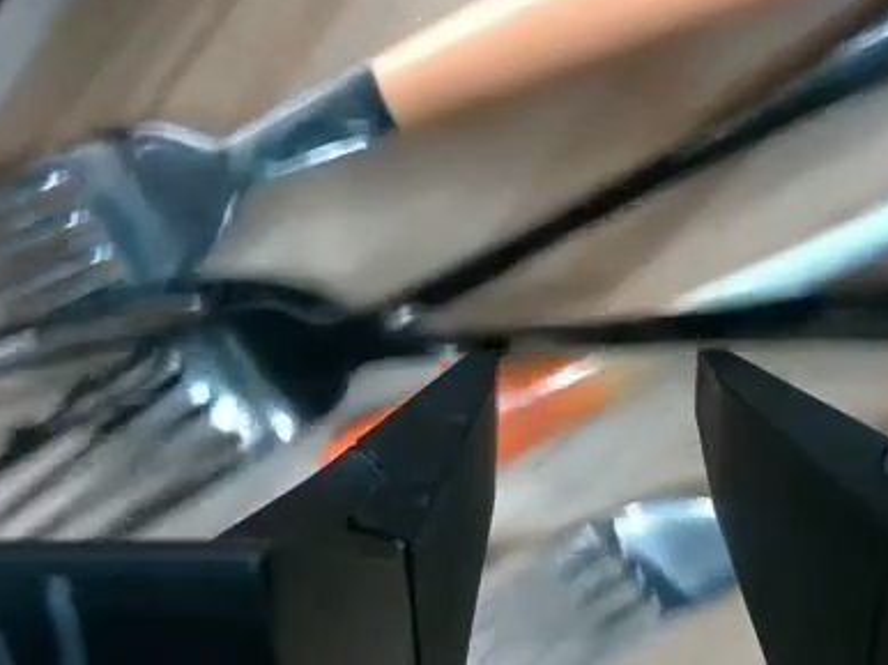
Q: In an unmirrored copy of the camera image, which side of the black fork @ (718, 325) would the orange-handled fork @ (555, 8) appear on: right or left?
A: Left.
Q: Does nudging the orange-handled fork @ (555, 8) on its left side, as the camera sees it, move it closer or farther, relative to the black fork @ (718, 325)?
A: Closer.
